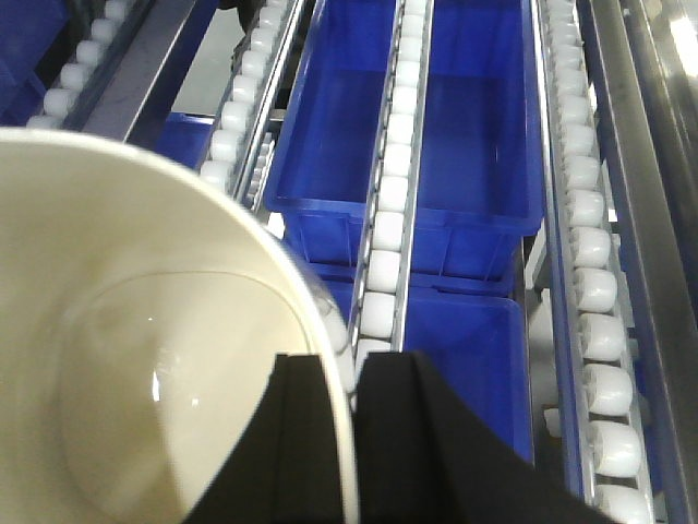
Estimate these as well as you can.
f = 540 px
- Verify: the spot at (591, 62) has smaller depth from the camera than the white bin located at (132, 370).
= no
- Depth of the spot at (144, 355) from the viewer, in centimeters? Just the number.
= 18.3
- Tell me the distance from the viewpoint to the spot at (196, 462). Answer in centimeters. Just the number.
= 17.5
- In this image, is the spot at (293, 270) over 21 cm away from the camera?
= no
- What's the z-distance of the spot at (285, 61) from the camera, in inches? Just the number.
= 22.7
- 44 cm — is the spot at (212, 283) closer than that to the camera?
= yes
